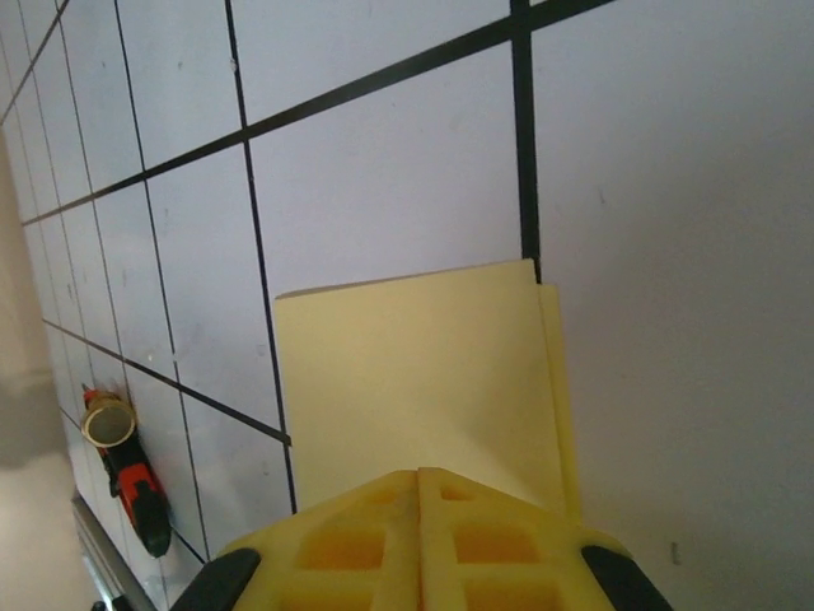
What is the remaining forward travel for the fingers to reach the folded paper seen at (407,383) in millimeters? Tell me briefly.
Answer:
About 31 mm.
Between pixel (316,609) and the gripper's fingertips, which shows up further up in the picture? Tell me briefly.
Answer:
The gripper's fingertips are further up in the picture.
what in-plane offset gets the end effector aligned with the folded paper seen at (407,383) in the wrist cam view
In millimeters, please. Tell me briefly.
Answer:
Correction is 2 mm to the left and 4 mm up.
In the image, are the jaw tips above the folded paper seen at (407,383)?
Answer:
No.
